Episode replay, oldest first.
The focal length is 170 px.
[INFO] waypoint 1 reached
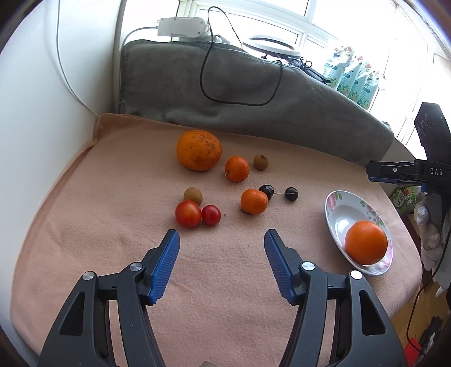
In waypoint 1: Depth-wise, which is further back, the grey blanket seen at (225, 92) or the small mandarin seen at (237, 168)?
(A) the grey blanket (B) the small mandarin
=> A
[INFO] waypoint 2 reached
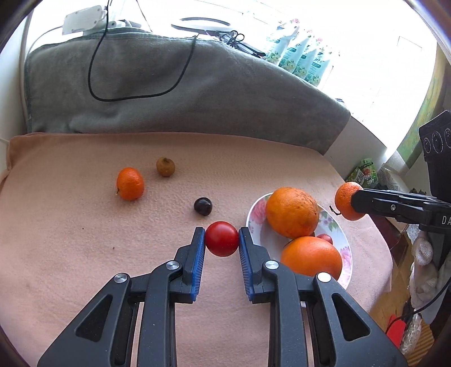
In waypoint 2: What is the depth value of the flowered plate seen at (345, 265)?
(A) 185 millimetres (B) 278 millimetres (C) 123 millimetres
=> A
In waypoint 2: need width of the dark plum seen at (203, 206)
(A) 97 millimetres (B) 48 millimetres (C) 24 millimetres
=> C
